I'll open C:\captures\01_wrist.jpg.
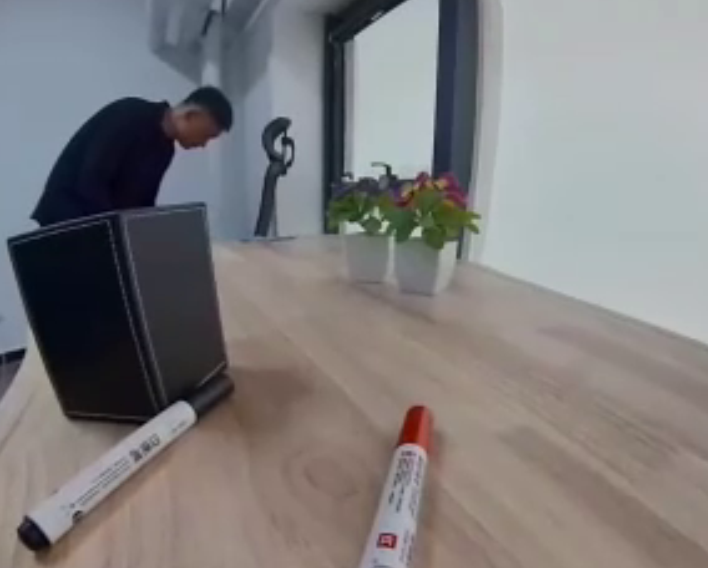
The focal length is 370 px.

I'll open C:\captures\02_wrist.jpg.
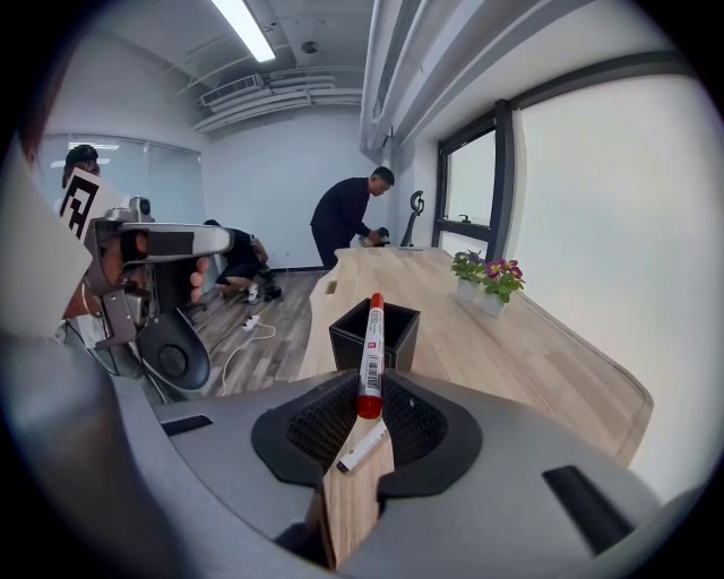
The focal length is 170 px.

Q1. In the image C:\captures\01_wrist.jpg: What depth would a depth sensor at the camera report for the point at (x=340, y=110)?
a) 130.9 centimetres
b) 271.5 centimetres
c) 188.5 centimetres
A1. c

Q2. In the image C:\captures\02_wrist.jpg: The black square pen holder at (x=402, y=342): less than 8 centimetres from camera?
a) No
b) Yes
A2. a

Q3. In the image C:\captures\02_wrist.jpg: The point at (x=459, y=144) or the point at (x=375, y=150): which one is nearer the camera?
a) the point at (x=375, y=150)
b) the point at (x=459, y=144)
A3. b

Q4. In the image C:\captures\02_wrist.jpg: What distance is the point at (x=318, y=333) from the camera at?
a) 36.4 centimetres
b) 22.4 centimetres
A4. a

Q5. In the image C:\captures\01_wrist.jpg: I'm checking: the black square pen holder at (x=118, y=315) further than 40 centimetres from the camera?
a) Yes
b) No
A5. b

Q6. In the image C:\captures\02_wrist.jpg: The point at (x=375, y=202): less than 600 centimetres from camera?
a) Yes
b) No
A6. a

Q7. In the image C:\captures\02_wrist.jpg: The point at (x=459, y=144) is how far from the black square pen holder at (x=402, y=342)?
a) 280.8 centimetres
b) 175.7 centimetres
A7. b

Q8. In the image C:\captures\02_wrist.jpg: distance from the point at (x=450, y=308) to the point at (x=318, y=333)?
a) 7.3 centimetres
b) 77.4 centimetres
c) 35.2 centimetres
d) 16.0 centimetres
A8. c

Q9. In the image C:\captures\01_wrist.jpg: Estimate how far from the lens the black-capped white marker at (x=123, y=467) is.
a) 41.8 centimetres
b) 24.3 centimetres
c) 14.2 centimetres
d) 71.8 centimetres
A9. c

